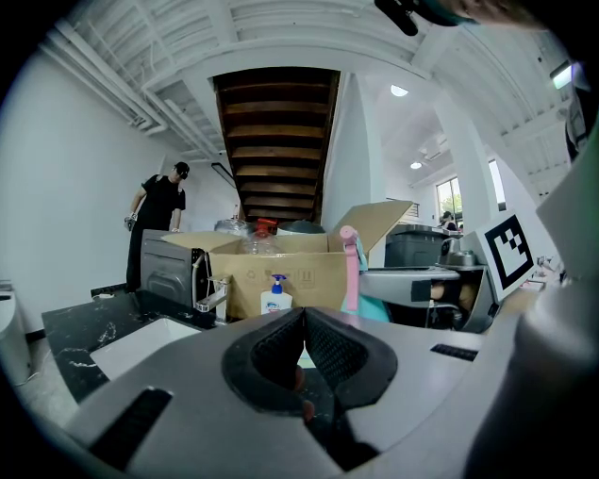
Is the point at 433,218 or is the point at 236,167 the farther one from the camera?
point at 433,218
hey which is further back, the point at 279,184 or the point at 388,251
point at 279,184
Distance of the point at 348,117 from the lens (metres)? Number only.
1.09
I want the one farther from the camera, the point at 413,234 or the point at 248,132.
point at 248,132
